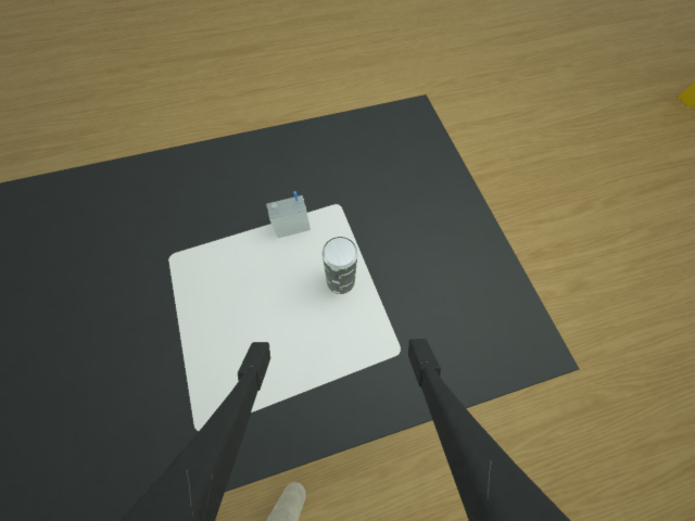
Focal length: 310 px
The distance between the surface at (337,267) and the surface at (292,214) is 16 cm.
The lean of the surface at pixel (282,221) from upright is 1 deg.
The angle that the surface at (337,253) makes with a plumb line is 90 deg.
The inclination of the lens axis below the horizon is 67 deg.
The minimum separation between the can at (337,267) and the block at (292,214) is 10 cm.
